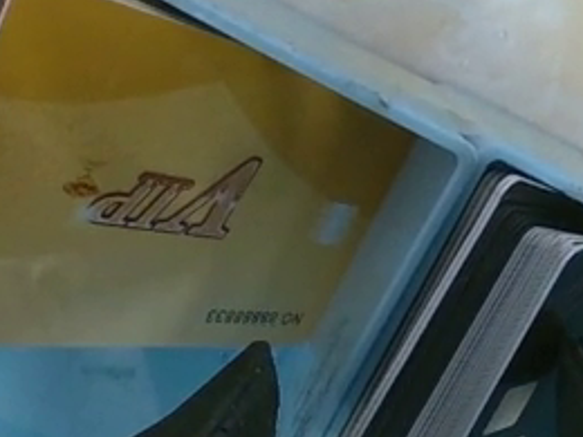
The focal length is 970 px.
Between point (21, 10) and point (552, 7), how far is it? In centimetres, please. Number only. 12.5
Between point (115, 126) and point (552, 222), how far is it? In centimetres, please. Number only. 6.4
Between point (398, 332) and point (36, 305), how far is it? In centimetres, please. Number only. 5.3
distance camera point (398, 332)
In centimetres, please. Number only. 14.6
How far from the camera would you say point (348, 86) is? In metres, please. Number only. 0.136
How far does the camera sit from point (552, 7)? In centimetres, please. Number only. 20.5
